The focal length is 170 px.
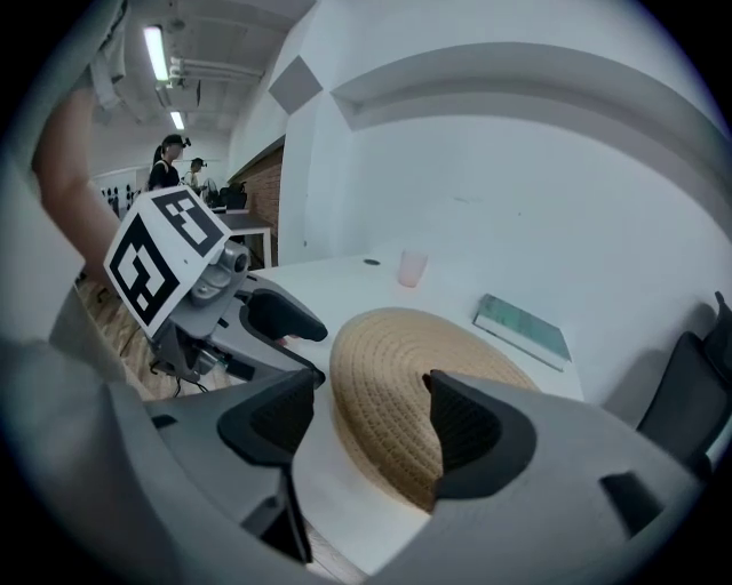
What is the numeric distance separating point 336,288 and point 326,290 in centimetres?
3.1

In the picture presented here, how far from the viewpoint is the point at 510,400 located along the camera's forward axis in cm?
4.4

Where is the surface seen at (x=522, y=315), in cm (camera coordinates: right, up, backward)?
(42.6, -8.1, -37.4)

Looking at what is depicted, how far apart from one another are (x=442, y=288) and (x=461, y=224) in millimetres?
215

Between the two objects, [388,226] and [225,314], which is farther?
[388,226]

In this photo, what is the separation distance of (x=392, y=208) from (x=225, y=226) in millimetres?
620

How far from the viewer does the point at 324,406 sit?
171mm

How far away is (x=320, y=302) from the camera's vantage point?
36.1 centimetres

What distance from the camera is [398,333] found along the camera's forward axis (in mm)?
155

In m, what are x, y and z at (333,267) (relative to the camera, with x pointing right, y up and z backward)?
(-0.108, 0.060, -0.545)

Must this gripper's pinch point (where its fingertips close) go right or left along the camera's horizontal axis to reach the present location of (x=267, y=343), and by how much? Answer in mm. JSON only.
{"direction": "left", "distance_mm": 68}

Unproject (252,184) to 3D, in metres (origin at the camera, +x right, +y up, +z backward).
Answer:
(-1.709, 1.522, -2.062)

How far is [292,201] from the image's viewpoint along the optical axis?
81.5 centimetres

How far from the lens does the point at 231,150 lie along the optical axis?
2.75 m

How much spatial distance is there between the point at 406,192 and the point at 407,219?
104 millimetres

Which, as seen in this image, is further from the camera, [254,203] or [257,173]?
[254,203]

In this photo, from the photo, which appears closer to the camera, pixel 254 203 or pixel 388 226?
pixel 388 226

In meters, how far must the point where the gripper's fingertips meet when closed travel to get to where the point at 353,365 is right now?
0.01

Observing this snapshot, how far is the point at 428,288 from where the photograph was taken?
51.5cm

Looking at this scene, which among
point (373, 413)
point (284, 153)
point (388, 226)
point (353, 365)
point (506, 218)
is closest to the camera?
point (373, 413)

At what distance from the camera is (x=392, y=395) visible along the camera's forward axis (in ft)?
0.33

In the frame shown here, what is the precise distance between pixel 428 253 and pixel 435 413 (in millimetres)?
574

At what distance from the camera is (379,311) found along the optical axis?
0.585ft

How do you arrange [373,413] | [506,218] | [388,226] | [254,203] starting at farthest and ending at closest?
[254,203] > [388,226] > [506,218] > [373,413]

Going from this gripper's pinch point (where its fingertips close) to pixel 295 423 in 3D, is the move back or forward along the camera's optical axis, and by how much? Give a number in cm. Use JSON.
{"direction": "back", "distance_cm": 3.9}

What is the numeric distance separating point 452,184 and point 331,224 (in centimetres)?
59.0

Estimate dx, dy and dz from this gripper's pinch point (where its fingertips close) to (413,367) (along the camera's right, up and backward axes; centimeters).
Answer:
(4.4, -1.1, -1.8)
